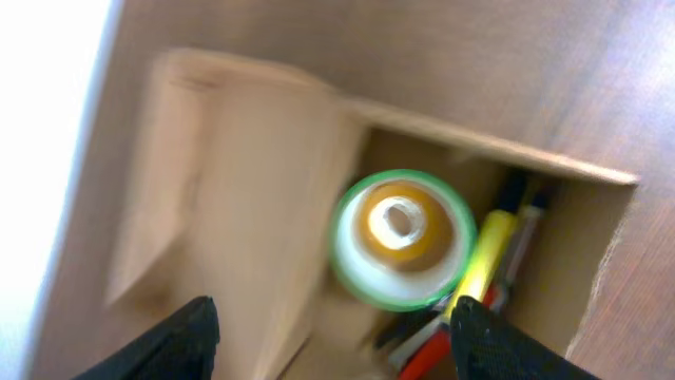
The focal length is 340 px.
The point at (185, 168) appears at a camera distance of 266 mm.
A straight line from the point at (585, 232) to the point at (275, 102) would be 183 mm long.
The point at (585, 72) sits 230 mm from the camera.
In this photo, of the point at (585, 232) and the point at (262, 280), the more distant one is the point at (262, 280).
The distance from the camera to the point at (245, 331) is 213 mm.
